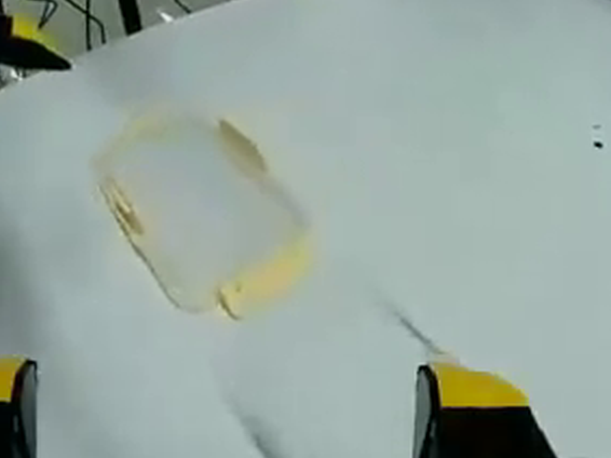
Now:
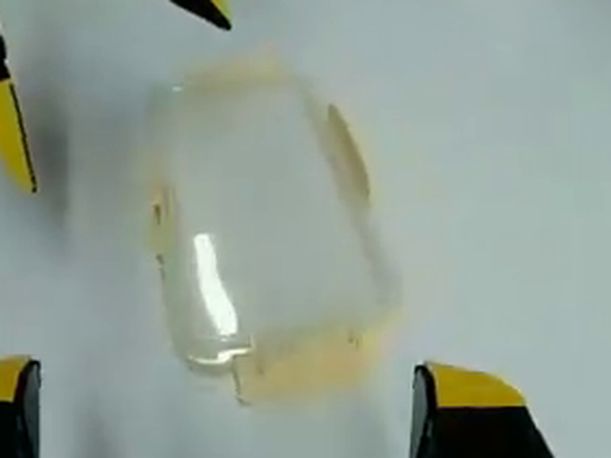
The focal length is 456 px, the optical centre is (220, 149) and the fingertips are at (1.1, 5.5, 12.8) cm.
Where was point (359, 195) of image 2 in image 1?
[261, 171]
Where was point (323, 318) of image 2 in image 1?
[265, 249]
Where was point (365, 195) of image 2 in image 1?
[266, 170]
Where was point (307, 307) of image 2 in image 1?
[252, 247]
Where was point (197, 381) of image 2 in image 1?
[197, 316]
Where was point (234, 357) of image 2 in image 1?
[217, 291]
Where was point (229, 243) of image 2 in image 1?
[183, 227]
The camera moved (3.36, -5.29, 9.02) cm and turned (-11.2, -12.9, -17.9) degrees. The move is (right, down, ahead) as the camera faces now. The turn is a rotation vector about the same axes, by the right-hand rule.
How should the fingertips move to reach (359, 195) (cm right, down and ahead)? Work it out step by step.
Match in image 1: (261, 171)
Lens distortion: small
With the camera's turn undone = (261, 171) rotated by (11.2, 12.9, 17.9) degrees = (373, 110)
Disparity in y = 110 - 195 = -85 px
Pixels from centre = 110 - 149 = -39 px
Depth = (focal length * move down - pixels from centre * move ahead) / disparity = (456 * (-5.29) - (-39) * 9.02) / (-85) = (-2412.24 - (-351.78)) / (-85) = -2060.46 / (-85) = 24.2 cm
Right of the camera ≈ 7.7 cm
Down from the camera ≈ 2.5 cm
From the fingertips = (right, down, depth) - fingertips = (7.7, 2.5, 24.2) - (1.1, 5.5, 12.8) = (6.6, -3.0, 11.4) cm
Between the fingers? no
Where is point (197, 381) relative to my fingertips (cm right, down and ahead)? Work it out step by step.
Match in image 1: (197, 316)
Lens distortion: too large to triangulate
Depth ≈ 18.0 cm
Right of the camera ≈ -1.0 cm
Down from the camera ≈ 10.1 cm
From the fingertips = (right, down, depth) - fingertips = (-1.0, 10.1, 18.0) - (1.1, 5.5, 12.8) = (-2.1, 4.6, 5.2) cm
Between the fingers? no
